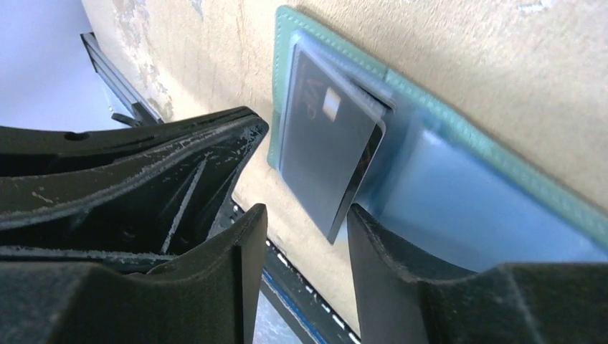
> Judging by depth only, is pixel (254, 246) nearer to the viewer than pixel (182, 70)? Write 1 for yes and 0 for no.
1
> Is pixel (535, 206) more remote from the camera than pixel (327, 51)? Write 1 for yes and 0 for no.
0
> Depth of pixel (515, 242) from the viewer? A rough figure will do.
About 10 centimeters from the camera.
